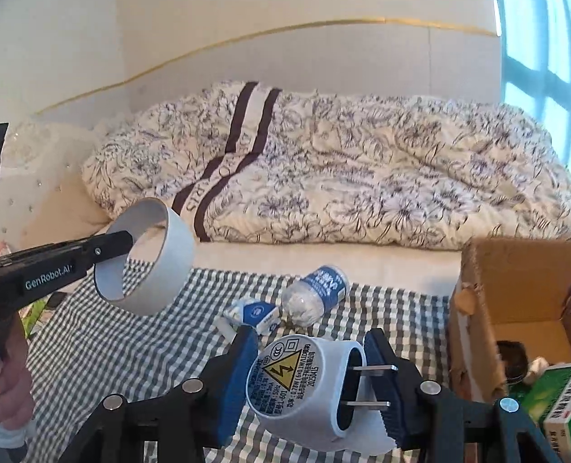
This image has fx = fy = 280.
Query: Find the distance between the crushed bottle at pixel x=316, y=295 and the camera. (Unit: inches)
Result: 14.3 inches
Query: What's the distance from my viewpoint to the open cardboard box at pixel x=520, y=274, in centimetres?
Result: 24.5 centimetres
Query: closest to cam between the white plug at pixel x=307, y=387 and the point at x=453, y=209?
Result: the white plug at pixel x=307, y=387
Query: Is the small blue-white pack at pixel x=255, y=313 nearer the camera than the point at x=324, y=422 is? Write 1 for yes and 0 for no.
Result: 0
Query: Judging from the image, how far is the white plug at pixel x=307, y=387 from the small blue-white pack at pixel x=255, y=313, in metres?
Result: 0.312 metres
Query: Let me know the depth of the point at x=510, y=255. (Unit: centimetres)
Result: 24.1 centimetres
